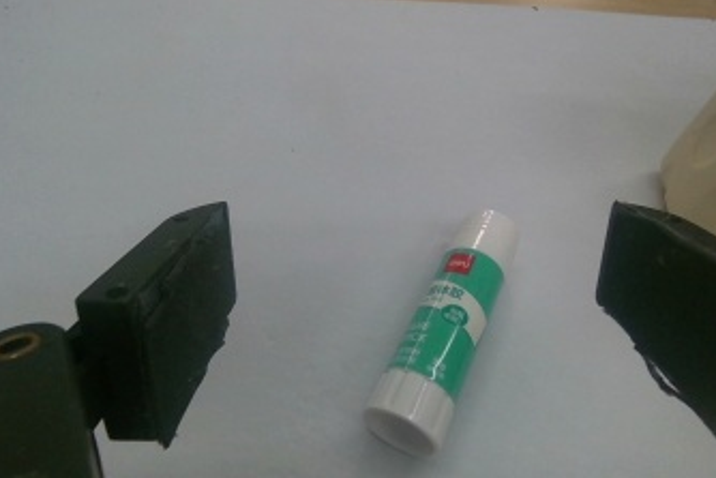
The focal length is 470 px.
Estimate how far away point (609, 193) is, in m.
0.25
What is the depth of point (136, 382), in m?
0.06
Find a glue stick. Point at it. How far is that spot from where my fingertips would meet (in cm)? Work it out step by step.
Where the fingertips would meet: at (410, 247), depth ≈ 11.2 cm
Glue stick: at (408, 414), depth ≈ 13.3 cm
Forward = object depth - fingertip depth = 13.3 - 11.2 = 2.1 cm
Right of the fingertips ≈ 0.1 cm
Down from the fingertips ≈ 4.9 cm
Straight-line distance = √(forward² + right² + down²) = √(2.1² + 0.1² + 4.9²) = 5.3 cm
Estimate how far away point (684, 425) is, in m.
0.17
